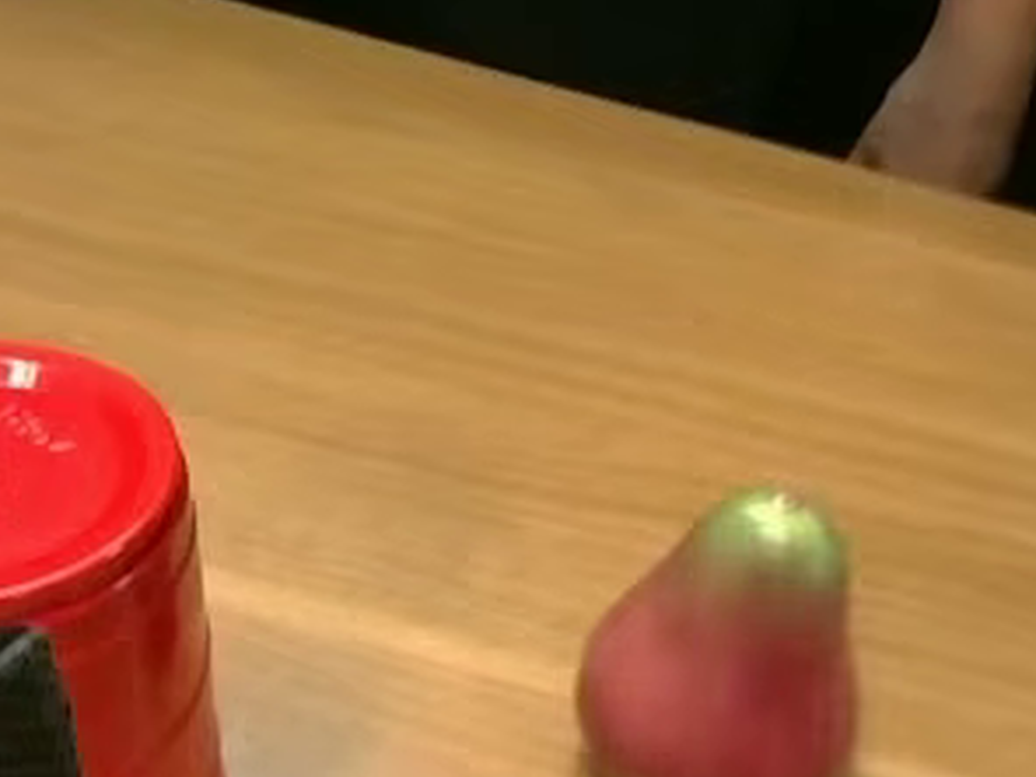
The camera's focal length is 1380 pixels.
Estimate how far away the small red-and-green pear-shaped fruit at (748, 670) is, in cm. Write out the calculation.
Actual span ≈ 5.8 cm
Opposite edges: (582, 670), (852, 670)
Span in the image = 852 − 582 = 270 px
Distance = focal length × actual span ÷ span in the image = 1380 × 5.8 ÷ 270 = 29.6 cm
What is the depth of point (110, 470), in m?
0.205
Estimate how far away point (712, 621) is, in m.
0.278
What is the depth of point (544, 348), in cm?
45.5
